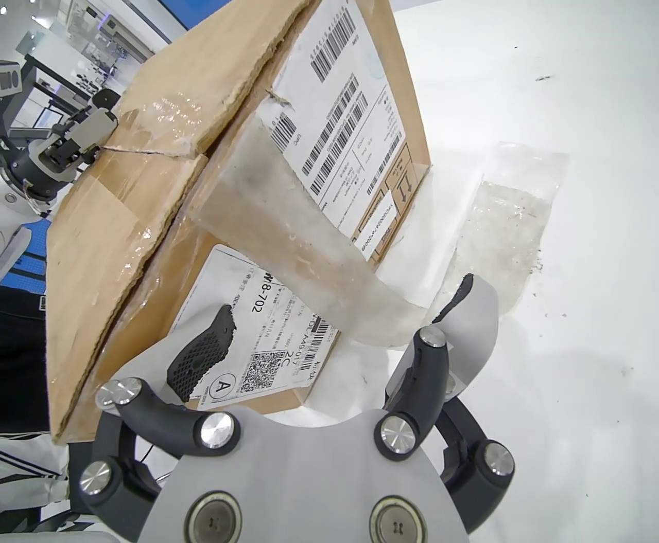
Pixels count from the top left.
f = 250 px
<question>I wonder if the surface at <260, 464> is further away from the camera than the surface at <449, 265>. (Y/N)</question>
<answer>N</answer>
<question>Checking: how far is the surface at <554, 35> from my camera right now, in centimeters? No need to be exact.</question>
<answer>around 19 centimeters</answer>
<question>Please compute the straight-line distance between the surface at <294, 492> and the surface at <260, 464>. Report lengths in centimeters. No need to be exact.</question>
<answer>around 1 centimeter</answer>
